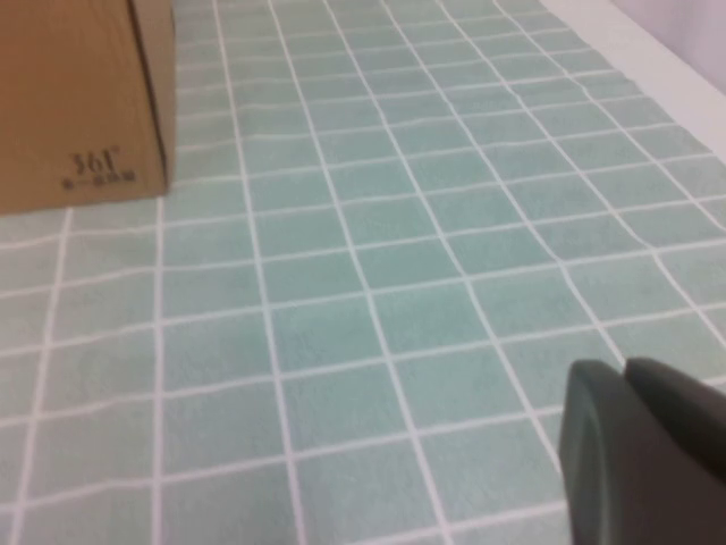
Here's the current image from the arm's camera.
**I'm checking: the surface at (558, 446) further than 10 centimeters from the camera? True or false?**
true

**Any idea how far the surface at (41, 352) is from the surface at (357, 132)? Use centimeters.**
23.9 centimeters

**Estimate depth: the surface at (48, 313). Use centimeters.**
33.0 centimeters

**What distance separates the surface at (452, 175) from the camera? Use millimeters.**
415 millimeters

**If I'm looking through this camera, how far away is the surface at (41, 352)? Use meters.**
0.311 meters

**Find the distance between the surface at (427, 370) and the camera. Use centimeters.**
30.1 centimeters

